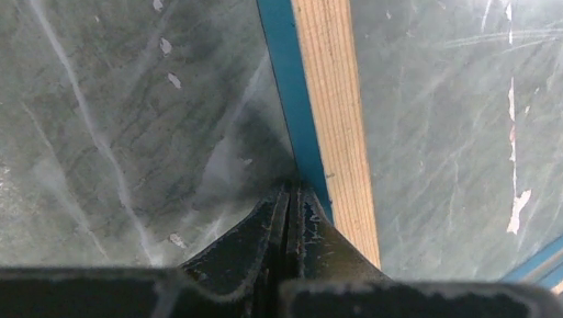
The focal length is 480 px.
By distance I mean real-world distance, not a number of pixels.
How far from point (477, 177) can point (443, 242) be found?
38 millimetres

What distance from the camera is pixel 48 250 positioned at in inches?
4.97

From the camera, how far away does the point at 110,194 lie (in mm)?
126

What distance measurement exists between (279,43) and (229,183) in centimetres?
4.5

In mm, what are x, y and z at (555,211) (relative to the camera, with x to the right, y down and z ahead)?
(162, 31, 270)

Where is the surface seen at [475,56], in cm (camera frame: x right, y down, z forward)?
(7.0, -3.7, 16.3)

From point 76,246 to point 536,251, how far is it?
26.7cm

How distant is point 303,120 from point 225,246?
0.181ft

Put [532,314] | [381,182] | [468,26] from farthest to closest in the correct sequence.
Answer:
1. [381,182]
2. [468,26]
3. [532,314]

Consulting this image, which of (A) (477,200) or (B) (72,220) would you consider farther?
(A) (477,200)

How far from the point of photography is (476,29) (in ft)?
0.511

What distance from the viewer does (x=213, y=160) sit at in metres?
0.135

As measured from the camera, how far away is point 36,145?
110 millimetres

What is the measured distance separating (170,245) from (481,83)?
124 mm

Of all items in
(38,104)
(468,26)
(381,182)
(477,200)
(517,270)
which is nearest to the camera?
(38,104)

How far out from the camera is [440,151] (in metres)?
0.184

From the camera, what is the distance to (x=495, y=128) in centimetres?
19.4

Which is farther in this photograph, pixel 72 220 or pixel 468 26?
pixel 468 26

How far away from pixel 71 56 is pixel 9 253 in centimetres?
5.4

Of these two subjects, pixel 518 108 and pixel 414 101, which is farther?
pixel 518 108

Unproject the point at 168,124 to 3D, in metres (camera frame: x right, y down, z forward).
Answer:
(-0.028, -0.009, 0.122)

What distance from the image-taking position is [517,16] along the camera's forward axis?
163 mm

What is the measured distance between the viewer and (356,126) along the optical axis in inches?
5.74
